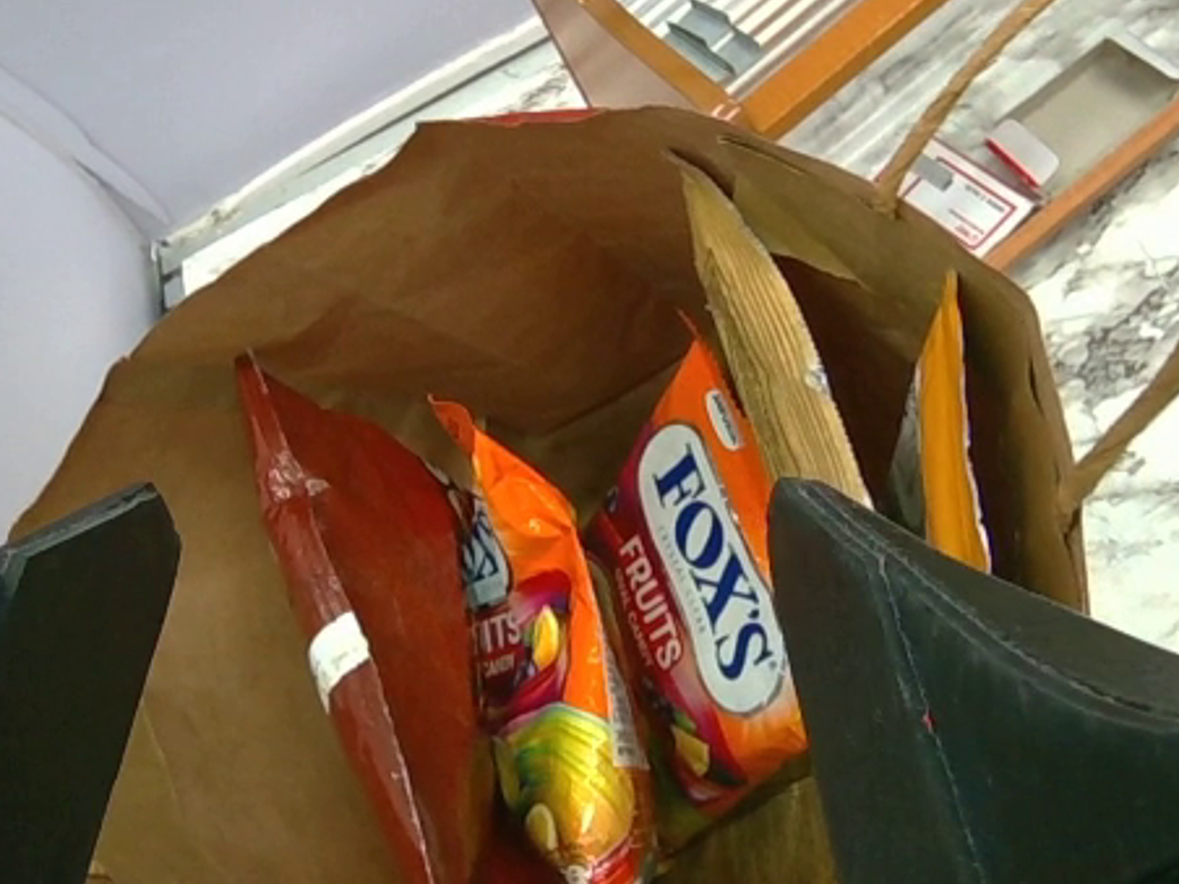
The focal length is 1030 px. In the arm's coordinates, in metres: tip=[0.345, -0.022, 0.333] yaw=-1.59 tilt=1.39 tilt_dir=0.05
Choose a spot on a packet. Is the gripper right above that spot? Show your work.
Packet: pixel (674, 538)
Going straight down, the gripper lands at: (731, 714)
Offset right in the image ~ -0.013 m
Offset up in the image ~ 0.057 m
Image right, in the arm's axes = (cos(yaw), sin(yaw)) = (cos(-1.59), sin(-1.59)) = (-0.019, -1.000)
Image up, in the arm's axes = (-sin(yaw), cos(yaw)) = (1.000, -0.019)
Move = offset right * image right + offset up * image up = -0.013 * (-0.019, -1.000) + 0.057 * (1.000, -0.019) = (0.057, 0.012) m
New position = tip + move = (0.345, -0.022) + (0.057, 0.012) = (0.402, -0.010) m
Length of the move = sqrt(0.057**2 + 0.012**2) = 0.058 m
Lined up (within 0.02 m)? 0.058 >= 0.02, so no
